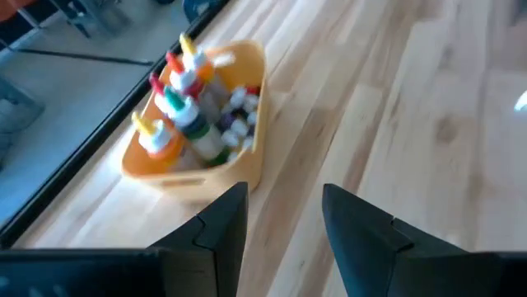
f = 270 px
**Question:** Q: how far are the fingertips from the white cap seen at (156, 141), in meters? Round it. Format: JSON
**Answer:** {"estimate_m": 0.19}

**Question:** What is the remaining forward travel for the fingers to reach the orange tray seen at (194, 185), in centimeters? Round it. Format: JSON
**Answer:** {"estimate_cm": 14}

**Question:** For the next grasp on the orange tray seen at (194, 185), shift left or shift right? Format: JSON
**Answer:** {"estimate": "left"}

